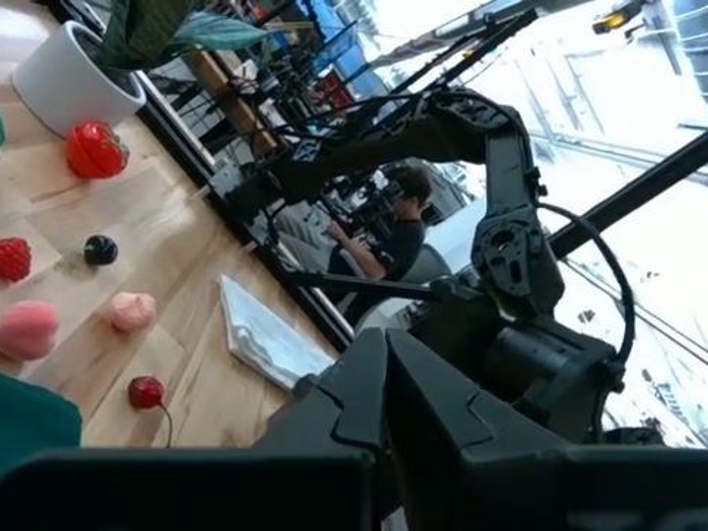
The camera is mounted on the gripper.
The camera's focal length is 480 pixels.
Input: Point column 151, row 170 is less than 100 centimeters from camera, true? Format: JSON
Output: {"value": true}
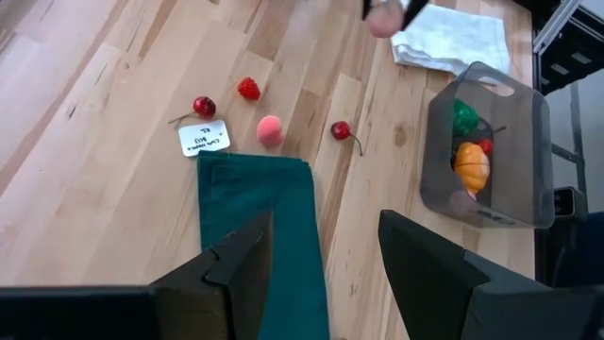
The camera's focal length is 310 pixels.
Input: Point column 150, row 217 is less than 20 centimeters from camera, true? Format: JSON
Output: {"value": false}
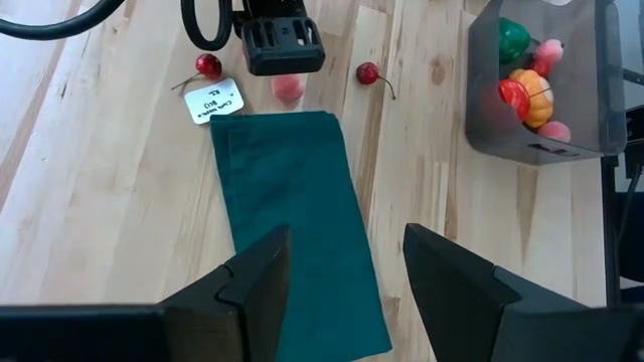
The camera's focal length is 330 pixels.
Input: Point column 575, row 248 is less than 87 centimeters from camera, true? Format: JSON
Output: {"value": true}
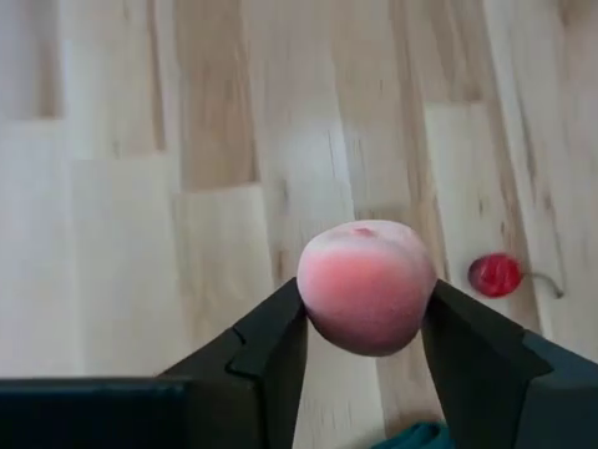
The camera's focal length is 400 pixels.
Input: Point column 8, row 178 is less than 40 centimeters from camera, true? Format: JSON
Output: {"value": true}
